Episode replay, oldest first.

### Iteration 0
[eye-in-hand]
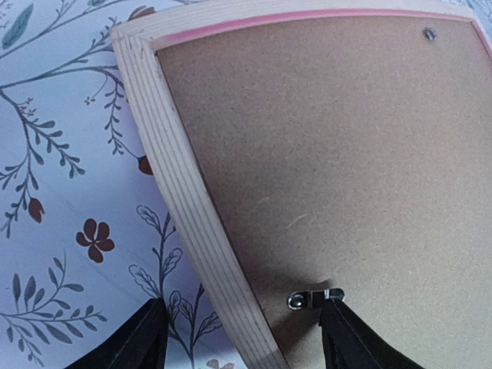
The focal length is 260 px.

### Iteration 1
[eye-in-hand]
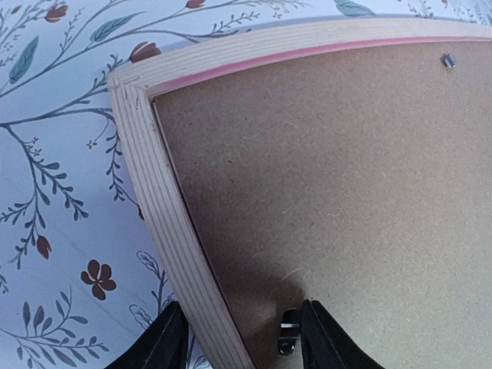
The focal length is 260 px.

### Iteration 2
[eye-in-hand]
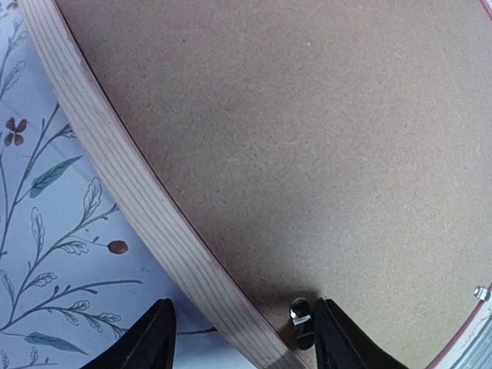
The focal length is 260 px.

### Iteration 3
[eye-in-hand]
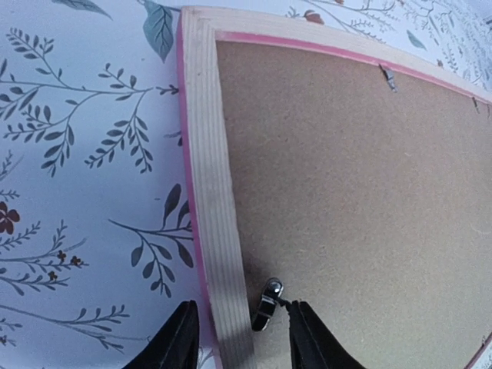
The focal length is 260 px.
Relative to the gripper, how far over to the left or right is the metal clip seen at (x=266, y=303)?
Right 1.0 centimeters
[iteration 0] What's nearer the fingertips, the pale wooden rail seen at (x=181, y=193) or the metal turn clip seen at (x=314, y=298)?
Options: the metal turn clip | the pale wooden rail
the metal turn clip
